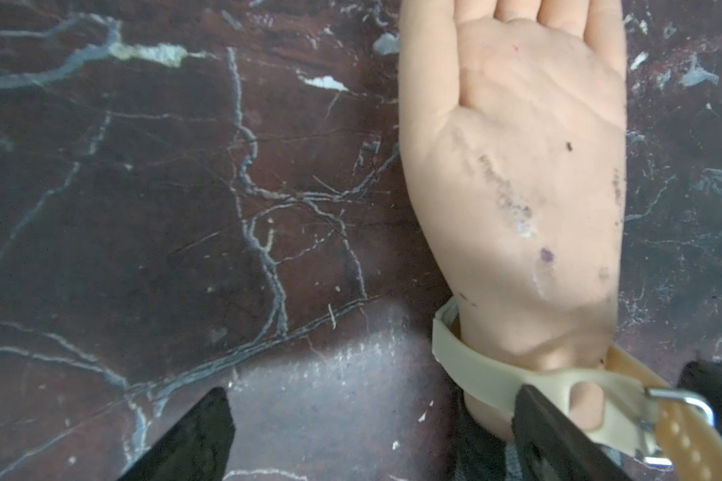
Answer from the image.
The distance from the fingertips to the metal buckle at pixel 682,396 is 3.1 in.
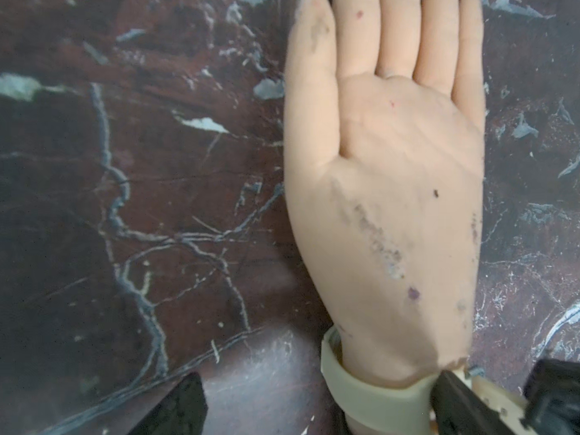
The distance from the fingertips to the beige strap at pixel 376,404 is 0.8 in.
